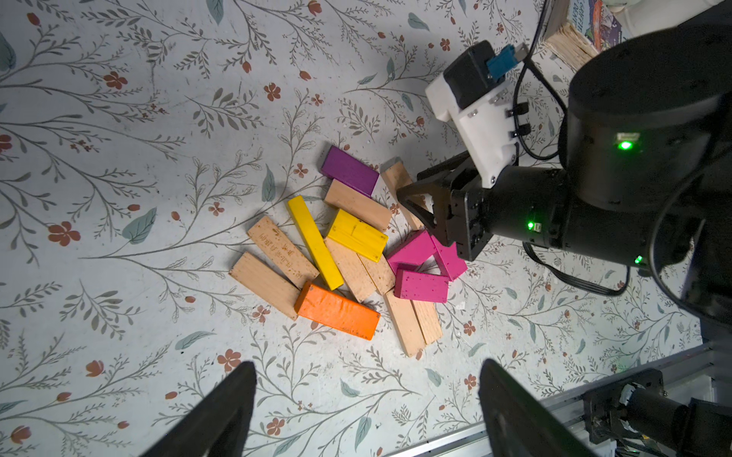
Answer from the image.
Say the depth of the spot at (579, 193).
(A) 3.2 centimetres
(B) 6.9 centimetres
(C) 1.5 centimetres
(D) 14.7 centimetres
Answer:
D
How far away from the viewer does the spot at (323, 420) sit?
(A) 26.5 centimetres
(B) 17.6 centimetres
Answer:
A
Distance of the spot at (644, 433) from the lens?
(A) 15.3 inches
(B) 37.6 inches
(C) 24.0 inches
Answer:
A
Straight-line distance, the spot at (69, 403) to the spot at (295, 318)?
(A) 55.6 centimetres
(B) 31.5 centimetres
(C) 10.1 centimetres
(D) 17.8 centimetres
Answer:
D
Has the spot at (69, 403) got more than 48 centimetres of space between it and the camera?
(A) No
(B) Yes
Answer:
A
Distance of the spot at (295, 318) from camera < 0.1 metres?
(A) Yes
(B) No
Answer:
B
